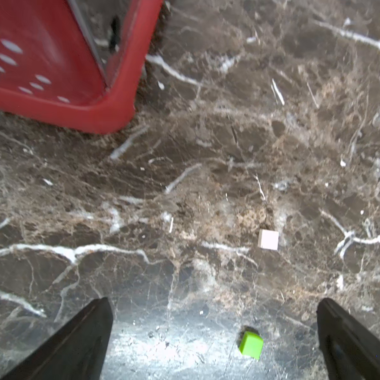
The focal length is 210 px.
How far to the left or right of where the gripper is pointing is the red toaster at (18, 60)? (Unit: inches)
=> Left by 3.4 inches.
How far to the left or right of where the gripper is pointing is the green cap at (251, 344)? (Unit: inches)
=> Right by 1.5 inches.
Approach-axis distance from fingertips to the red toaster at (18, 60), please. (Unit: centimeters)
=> 4.8 centimeters.
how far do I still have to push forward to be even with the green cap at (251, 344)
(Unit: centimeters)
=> 5.3 centimeters.
